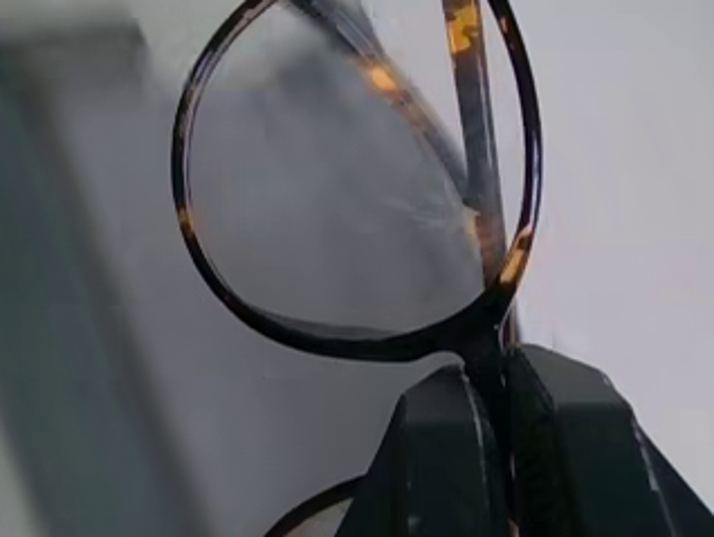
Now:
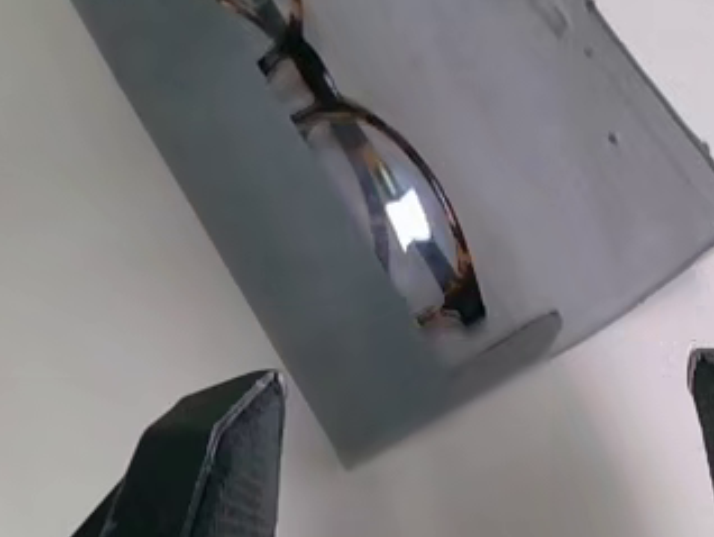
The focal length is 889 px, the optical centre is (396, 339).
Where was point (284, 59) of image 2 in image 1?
moved
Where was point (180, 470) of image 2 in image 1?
on the gripper
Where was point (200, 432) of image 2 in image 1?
on the gripper
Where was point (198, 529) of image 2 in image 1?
on the gripper
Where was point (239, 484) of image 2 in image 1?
on the gripper
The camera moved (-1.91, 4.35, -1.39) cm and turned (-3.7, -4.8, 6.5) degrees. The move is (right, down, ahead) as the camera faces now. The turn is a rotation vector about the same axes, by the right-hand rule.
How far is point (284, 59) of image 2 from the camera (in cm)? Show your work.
In image 1: it moved, so can't triangulate
Estimated depth: about 20.7 cm
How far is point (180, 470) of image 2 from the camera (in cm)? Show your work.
In image 1: it moves with the camera, so can't triangulate
Estimated depth: about 7.2 cm
